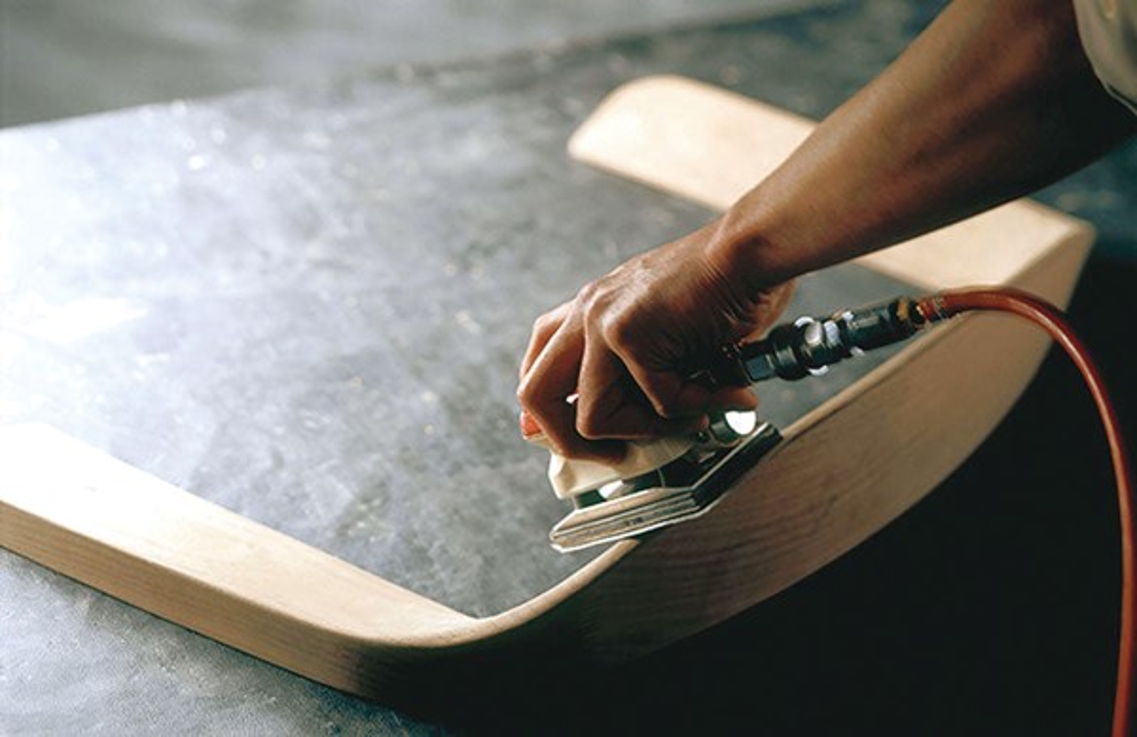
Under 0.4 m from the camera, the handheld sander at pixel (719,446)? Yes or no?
No
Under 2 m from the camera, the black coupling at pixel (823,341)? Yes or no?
Yes
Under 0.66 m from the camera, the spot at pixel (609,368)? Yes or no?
No
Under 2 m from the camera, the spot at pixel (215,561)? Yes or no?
Yes
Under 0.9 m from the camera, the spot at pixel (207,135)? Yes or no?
No
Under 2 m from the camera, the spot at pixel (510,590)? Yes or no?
Yes
